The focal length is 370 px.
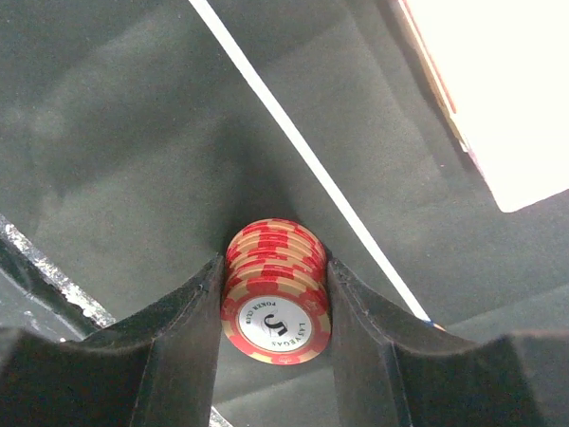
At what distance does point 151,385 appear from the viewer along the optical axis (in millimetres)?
62

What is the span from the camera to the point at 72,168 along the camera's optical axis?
0.484 feet

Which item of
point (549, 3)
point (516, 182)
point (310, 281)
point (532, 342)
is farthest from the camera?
point (310, 281)

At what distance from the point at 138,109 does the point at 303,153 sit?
6.1 cm

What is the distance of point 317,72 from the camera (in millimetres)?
118

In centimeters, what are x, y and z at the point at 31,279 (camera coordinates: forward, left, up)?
(19.5, 13.6, -3.5)

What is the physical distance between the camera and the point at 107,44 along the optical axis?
12.2 centimetres

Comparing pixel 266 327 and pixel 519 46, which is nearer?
pixel 519 46

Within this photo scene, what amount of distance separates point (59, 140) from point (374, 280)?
136 mm

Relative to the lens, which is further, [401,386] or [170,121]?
[170,121]

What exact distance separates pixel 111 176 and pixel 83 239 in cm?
3.8

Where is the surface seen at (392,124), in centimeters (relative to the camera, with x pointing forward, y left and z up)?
(12.2, -3.5, 2.9)

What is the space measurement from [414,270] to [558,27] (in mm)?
91

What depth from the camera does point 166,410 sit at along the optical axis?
70 mm

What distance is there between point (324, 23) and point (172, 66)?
0.05 metres

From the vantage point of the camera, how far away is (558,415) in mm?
31

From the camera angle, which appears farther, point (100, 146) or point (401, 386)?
point (100, 146)

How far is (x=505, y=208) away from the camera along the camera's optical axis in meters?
0.11

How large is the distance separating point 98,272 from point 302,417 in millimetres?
133

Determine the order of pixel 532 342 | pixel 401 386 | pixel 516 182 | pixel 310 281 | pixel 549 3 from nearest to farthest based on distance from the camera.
pixel 532 342 < pixel 401 386 < pixel 549 3 < pixel 516 182 < pixel 310 281

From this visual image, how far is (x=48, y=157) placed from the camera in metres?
0.15

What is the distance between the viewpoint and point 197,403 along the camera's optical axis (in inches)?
3.79

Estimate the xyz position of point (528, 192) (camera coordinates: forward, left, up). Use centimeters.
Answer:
(10.7, -7.0, 0.6)
